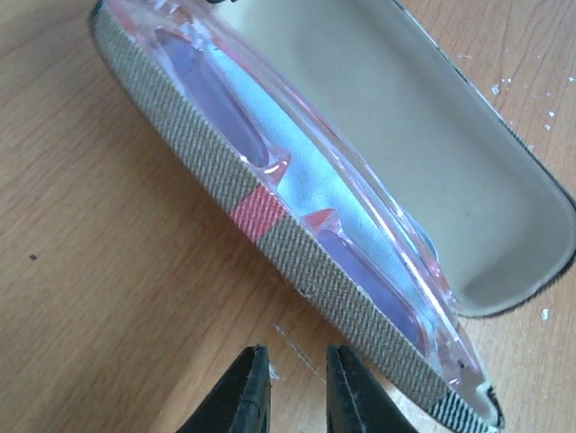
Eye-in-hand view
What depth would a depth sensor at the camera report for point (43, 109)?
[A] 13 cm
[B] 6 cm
A
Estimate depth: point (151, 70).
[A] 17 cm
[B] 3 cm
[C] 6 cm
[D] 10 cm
D
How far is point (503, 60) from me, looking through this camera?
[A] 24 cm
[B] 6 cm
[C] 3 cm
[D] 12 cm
A
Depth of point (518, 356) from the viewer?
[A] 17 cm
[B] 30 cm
A
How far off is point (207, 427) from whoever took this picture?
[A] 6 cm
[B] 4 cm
A
